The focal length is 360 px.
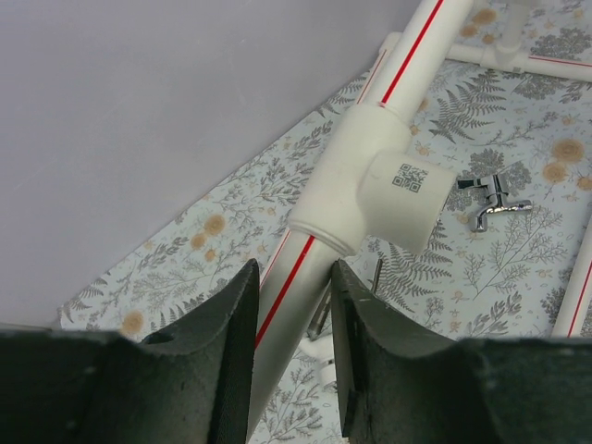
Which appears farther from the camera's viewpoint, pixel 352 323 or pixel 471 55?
pixel 471 55

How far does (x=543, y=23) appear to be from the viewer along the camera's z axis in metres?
0.608

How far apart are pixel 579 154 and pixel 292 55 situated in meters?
0.448

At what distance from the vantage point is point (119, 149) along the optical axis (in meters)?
0.517

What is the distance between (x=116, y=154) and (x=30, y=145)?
0.333 ft

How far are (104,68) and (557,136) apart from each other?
625 millimetres

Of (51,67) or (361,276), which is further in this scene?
(361,276)

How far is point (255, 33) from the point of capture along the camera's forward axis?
513mm

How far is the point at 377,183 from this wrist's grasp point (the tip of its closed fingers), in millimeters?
49

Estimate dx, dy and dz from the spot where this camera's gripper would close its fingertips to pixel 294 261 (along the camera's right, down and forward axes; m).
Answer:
(-0.001, -0.004, 0.001)

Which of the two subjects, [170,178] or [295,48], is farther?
[170,178]

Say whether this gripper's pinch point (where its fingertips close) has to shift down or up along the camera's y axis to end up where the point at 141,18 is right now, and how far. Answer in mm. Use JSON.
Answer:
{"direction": "up", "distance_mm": 258}

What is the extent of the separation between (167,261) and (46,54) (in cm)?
35.8

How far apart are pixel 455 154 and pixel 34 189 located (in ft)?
1.999

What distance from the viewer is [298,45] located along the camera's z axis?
1.862 feet

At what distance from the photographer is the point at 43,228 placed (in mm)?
532

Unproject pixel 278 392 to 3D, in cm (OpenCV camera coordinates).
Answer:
(-3.2, 23.8, 50.5)

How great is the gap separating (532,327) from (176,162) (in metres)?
0.563

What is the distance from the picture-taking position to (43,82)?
0.405 metres

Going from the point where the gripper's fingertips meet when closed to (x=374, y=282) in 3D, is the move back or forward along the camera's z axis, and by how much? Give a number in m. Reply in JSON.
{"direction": "forward", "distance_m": 0.345}

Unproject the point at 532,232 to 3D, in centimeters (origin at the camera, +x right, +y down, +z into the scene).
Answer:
(31.4, 1.3, 48.9)

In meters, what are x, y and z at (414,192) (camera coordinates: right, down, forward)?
(0.046, -0.012, 0.146)

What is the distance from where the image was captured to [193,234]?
647mm

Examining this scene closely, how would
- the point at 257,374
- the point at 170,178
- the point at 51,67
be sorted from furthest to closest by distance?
the point at 170,178
the point at 51,67
the point at 257,374

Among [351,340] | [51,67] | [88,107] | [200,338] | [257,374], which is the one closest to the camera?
[200,338]

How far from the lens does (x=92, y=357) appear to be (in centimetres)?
3.6

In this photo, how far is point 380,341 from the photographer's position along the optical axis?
0.071 m
